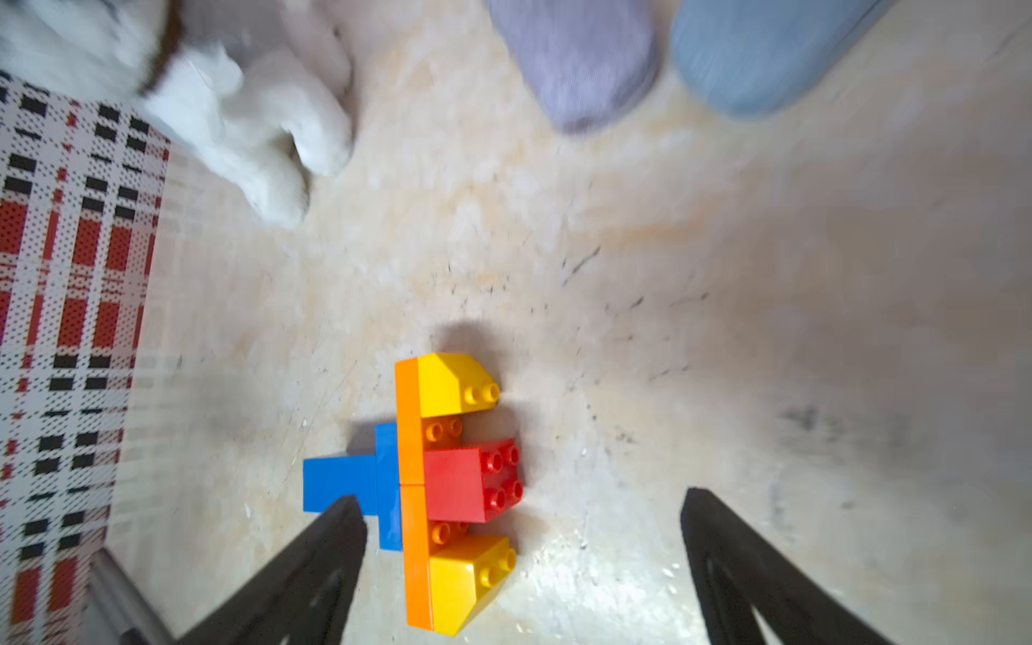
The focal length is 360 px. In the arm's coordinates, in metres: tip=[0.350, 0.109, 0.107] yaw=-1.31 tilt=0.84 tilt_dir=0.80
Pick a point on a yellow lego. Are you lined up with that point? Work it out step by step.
Yellow lego: at (471, 567)
Where the gripper would land if it went straight down: (617, 471)
Gap right in the image ~ -0.064 m
Gap up in the image ~ -0.041 m
Image right, in the arm's axes = (cos(yaw), sin(yaw)) = (cos(-1.31), sin(-1.31)) = (0.258, -0.966)
Image up, in the arm's axes = (-sin(yaw), cos(yaw)) = (0.966, 0.258)
Move = gap right * image right + gap up * image up = -0.064 * (0.258, -0.966) + (-0.041) * (0.966, 0.258) = (-0.056, 0.051) m
Goal = tip + move = (0.350, 0.109) + (-0.056, 0.051) = (0.294, 0.160) m
Distance to move = sqrt((-0.056)**2 + 0.051**2) = 0.076 m
Lined up (within 0.02 m)? 0.076 >= 0.02, so no
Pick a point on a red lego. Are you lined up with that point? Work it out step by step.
Red lego: at (474, 487)
Where the gripper would land if it went straight down: (617, 471)
Gap right in the image ~ -0.062 m
Gap up in the image ~ -0.007 m
Image right, in the arm's axes = (cos(yaw), sin(yaw)) = (cos(-1.31), sin(-1.31)) = (0.258, -0.966)
Image up, in the arm's axes = (-sin(yaw), cos(yaw)) = (0.966, 0.258)
Move = gap right * image right + gap up * image up = -0.062 * (0.258, -0.966) + (-0.007) * (0.966, 0.258) = (-0.023, 0.058) m
Goal = tip + move = (0.350, 0.109) + (-0.023, 0.058) = (0.327, 0.167) m
Distance to move = sqrt((-0.023)**2 + 0.058**2) = 0.062 m
Lined up (within 0.02 m)? 0.062 >= 0.02, so no
